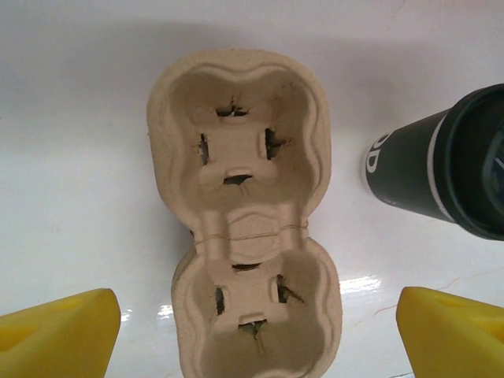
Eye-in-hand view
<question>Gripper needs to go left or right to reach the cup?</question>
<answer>right</answer>
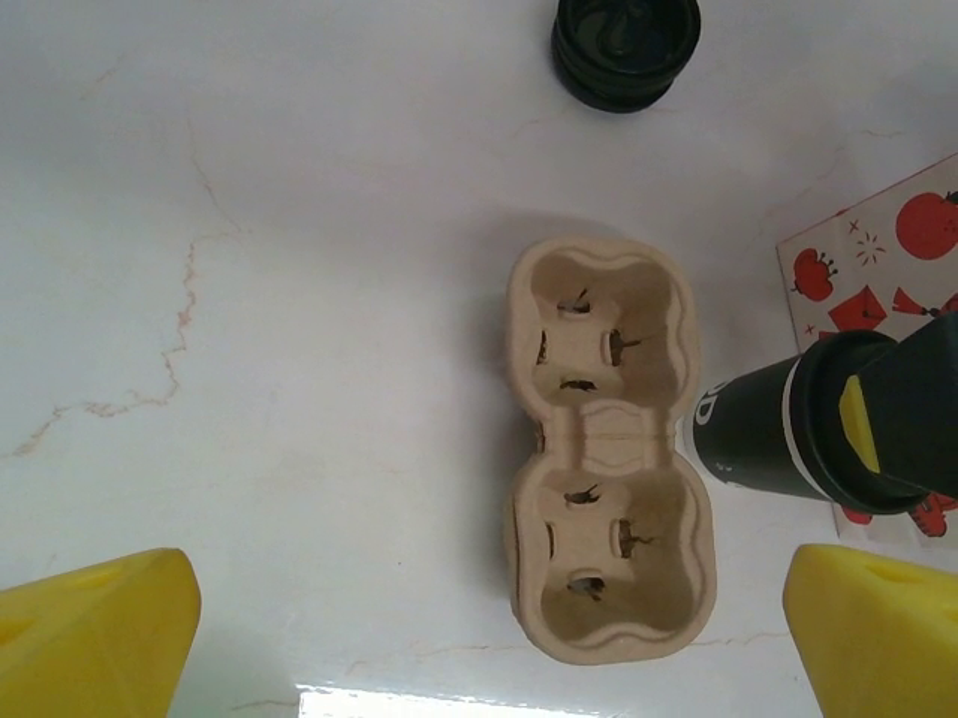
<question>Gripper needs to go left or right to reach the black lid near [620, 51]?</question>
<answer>right</answer>
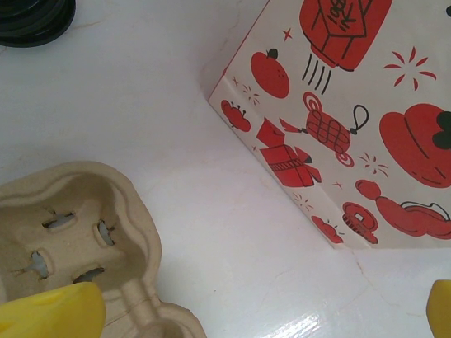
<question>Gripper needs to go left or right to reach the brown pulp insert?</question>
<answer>left</answer>
